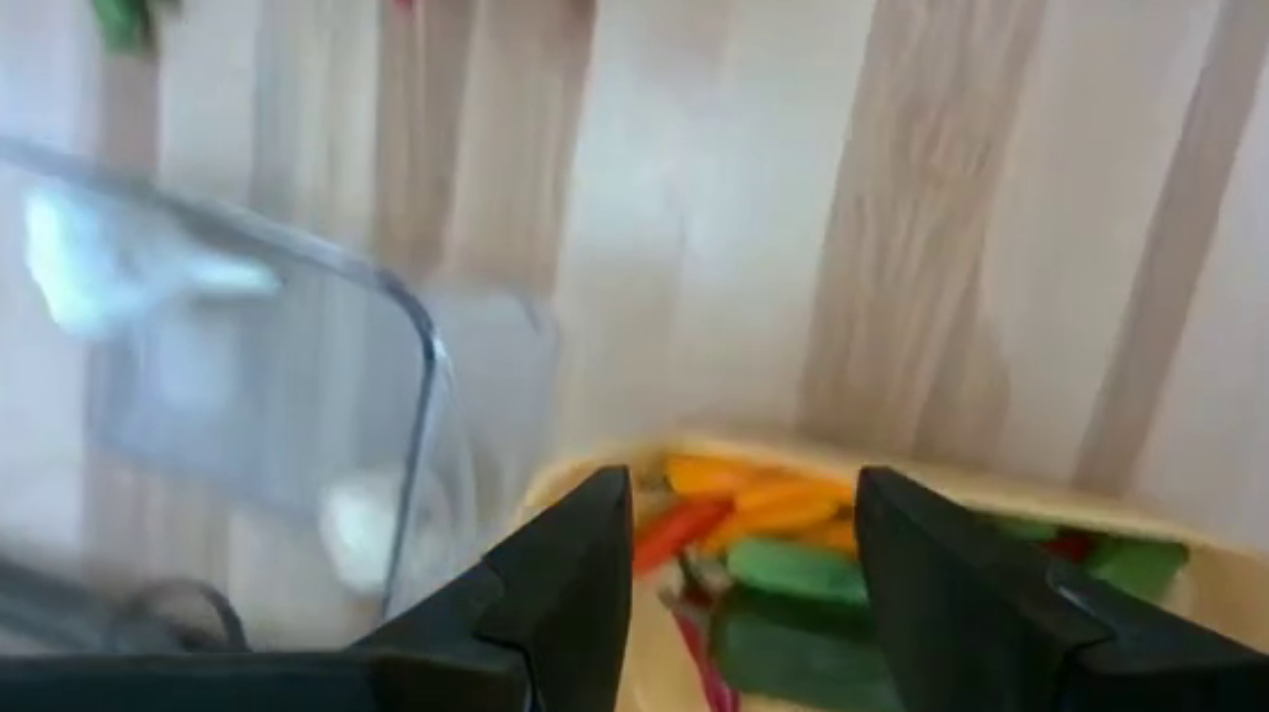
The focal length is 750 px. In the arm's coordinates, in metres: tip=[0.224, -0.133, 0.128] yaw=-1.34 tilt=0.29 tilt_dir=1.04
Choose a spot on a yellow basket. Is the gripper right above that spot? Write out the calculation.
Yellow basket: at (1219, 587)
Where the gripper would land: (800, 373)
Error right in the picture ~ 0.119 m
Error up in the picture ~ -0.056 m
Picture right, in the arm's axes = (cos(yaw), sin(yaw)) = (cos(-1.34), sin(-1.34)) = (0.229, -0.973)
Picture up, in the arm's axes = (-sin(yaw), cos(yaw)) = (0.973, 0.229)
Move = error right * picture right + error up * picture up = 0.119 * (0.229, -0.973) + (-0.056) * (0.973, 0.229) = (-0.027, -0.129) m
Goal = tip + move = (0.224, -0.133) + (-0.027, -0.129) = (0.197, -0.262) m
Distance to move = sqrt((-0.027)**2 + (-0.129)**2) = 0.132 m
Lined up (within 0.02 m)? 0.132 >= 0.02, so no
